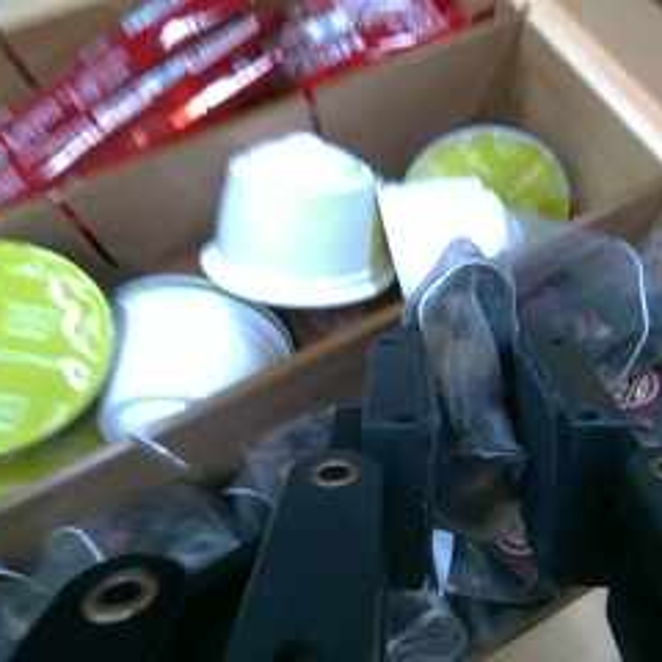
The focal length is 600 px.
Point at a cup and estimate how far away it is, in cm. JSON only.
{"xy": [296, 249], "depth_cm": 14.7}
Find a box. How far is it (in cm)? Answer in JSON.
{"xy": [588, 73], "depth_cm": 16.3}
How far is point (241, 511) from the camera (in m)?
0.140
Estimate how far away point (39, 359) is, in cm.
13.6
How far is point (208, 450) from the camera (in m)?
0.132
